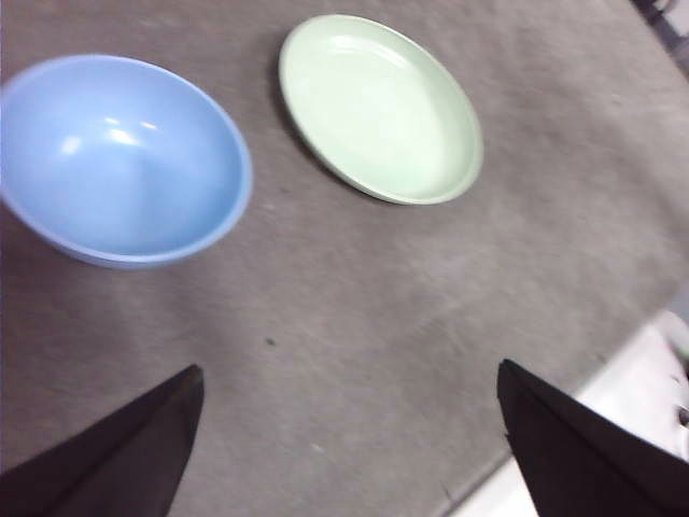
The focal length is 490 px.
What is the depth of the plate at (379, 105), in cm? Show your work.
Physical size ≈ 20.6 cm
Edges: (295, 27), (461, 193)
Size in the image = √((461 − 295)² + (193 − 27)²) = 235 px
Distance from the camera = focal length × physical size ÷ size in the image = 490 × 20.6 ÷ 235 = 43.0 cm
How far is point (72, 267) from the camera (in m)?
0.293
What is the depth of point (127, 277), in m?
0.306
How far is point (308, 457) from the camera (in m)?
0.308
